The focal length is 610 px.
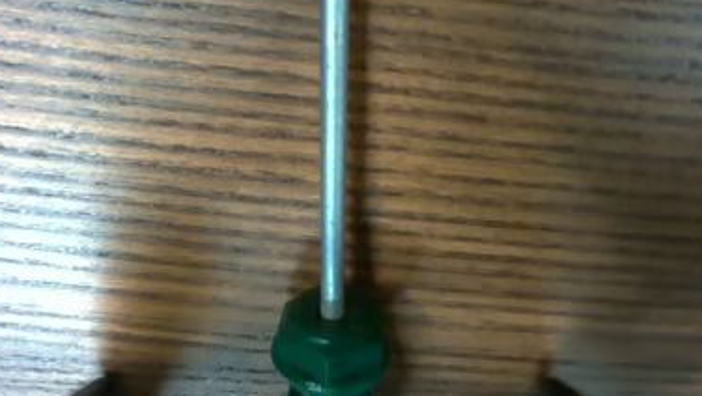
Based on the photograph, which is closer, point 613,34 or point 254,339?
point 613,34

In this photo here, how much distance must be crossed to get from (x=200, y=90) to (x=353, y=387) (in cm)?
4.2

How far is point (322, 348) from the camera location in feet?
0.248

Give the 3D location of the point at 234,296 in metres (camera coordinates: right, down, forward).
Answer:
(-0.017, 0.014, 0.088)

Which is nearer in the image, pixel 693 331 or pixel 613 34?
pixel 613 34

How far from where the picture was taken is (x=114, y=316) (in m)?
0.089

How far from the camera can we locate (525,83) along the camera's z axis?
7.4 centimetres

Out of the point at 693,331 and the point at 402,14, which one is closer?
the point at 402,14

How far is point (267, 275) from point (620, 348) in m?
0.055

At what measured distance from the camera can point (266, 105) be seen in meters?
0.075

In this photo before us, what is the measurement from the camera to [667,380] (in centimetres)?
9.8

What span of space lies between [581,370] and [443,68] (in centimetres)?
5.5

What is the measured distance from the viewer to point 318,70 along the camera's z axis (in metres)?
0.073

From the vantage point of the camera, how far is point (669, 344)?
94 millimetres

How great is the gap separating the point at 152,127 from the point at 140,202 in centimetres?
1.1

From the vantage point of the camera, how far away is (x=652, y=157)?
7.9 centimetres

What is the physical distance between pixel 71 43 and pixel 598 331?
0.273 ft

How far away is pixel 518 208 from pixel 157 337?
0.056 metres

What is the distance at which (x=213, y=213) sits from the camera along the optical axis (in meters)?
0.082

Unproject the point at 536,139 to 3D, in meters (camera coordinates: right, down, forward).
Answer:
(0.024, -0.008, 0.078)

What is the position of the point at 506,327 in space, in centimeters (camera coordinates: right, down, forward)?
(2.3, 1.9, 9.2)
